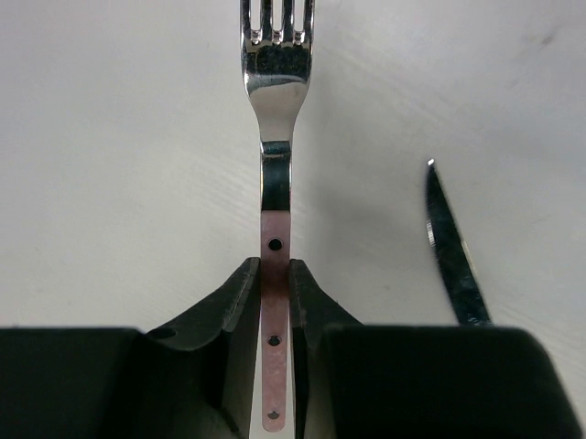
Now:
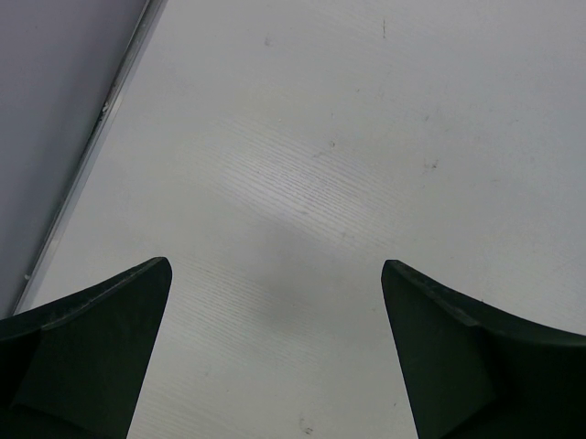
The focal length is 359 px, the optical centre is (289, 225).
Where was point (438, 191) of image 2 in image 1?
[541, 94]
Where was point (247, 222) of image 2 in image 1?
[193, 135]
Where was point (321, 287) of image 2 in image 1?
[306, 245]
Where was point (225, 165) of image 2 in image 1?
[154, 33]
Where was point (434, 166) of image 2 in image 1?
[546, 40]
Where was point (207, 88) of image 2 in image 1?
out of view
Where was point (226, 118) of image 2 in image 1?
out of view
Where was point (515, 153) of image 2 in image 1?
out of view
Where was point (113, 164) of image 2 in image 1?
out of view
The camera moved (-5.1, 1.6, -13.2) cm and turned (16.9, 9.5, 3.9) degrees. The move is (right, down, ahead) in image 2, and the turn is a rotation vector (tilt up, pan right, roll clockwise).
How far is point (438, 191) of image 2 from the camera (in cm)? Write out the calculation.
In image 1: (541, 94)
Lens distortion: small
With the camera's turn undone = (541, 94) rotated by (-16.9, -9.5, -3.9) degrees = (444, 199)
Parallax in y = 199 − 191 = 8 px, too small to triangulate
Depth by eye ≈ 32.8 cm
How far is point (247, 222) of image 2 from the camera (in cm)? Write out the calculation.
In image 1: (193, 135)
Lens distortion: small
With the camera's turn undone = (193, 135) rotated by (-16.9, -9.5, -3.9) degrees = (126, 250)
Parallax in x = 126 − 247 = -121 px
Pixels from centre = 126 − 289 = -163 px
Depth = (focal length × move right − pixels from centre × move ahead) / parallax = (359 × (-5.1) − (-163) × (-13.2)) / (-121) = (-1830.9 − 2151.6) / (-121) = -3982.5 / (-121) = 32.9 cm
